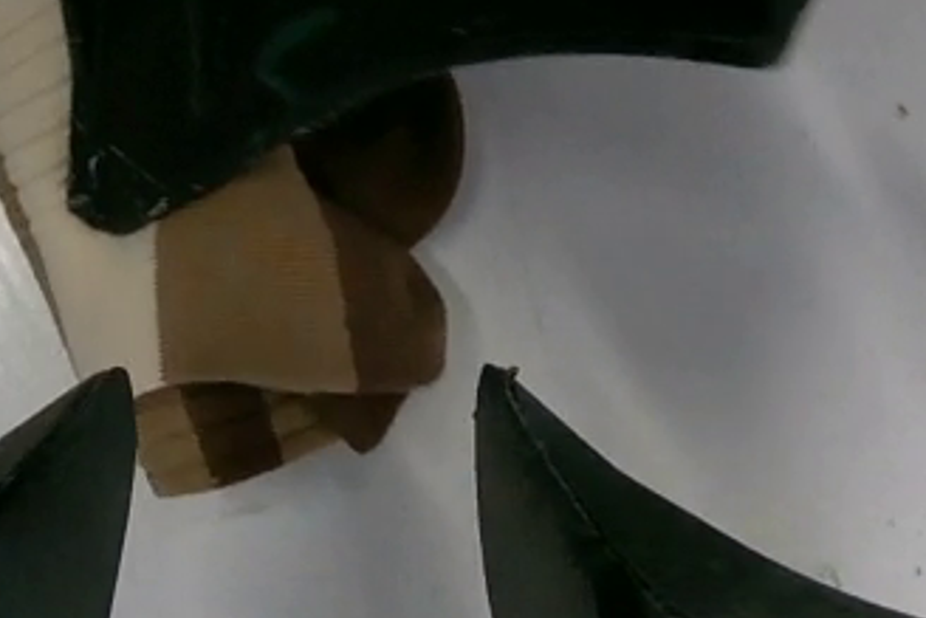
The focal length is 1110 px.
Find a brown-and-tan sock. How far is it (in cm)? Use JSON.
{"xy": [275, 323], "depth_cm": 18.1}
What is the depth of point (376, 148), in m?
0.212
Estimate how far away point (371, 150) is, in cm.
21.2
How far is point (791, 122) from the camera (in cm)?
23.8
